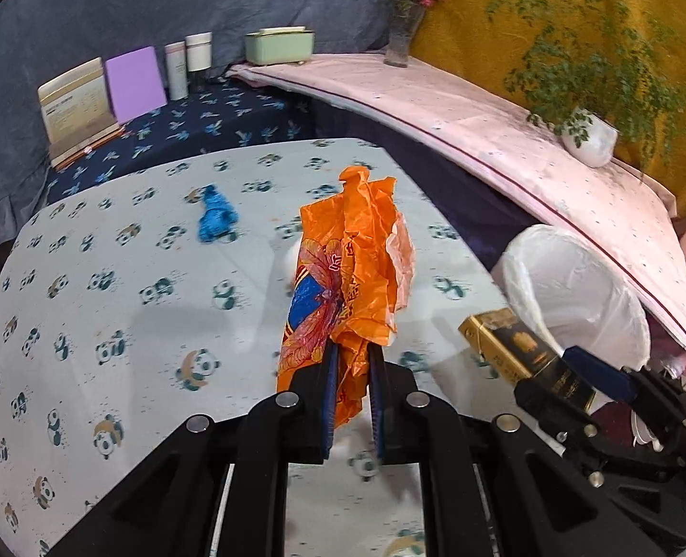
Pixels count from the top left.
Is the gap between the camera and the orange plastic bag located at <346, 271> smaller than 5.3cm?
No
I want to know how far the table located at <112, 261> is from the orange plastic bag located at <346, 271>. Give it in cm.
Looks like 28.4cm.
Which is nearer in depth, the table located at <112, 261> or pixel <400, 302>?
Pixel <400, 302>.
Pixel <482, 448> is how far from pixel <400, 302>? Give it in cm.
About 7.6cm.
